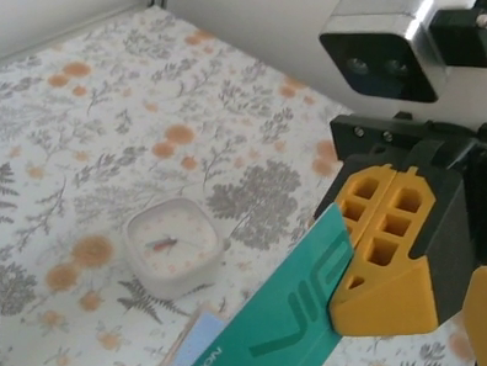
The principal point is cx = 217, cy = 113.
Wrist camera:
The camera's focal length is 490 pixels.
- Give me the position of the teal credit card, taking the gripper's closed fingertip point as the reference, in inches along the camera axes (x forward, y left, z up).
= (2.4, -0.5, -1.8)
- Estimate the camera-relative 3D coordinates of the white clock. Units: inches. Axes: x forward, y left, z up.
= (19.3, 1.8, -5.0)
